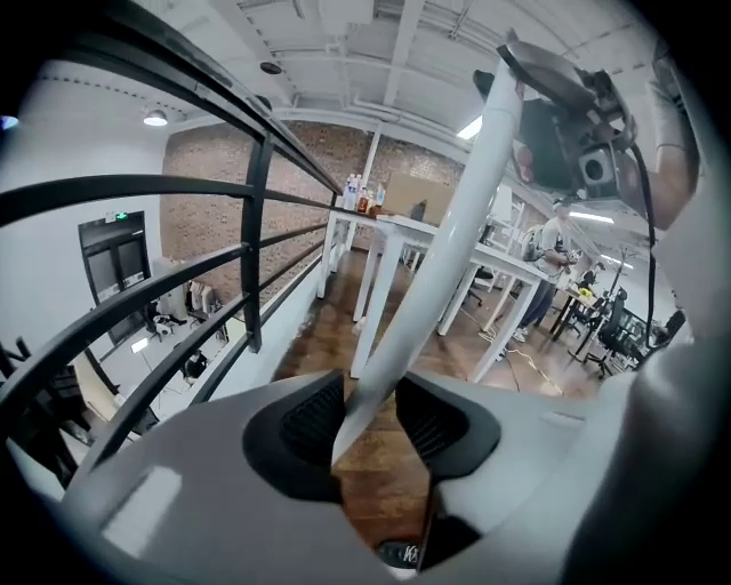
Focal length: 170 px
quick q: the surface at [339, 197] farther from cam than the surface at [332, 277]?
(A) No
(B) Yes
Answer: (A)
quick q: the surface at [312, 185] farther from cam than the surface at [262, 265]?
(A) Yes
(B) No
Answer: (B)
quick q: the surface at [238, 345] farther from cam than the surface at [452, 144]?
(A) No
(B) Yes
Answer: (A)
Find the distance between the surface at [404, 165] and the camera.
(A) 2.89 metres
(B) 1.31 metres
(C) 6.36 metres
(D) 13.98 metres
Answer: (A)
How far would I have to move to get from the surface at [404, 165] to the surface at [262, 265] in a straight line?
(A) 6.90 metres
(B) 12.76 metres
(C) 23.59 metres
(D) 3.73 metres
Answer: (D)
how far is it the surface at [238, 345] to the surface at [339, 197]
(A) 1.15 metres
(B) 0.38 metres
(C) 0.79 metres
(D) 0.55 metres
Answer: (A)
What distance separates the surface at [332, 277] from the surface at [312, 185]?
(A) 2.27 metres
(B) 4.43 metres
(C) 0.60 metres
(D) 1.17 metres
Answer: (A)
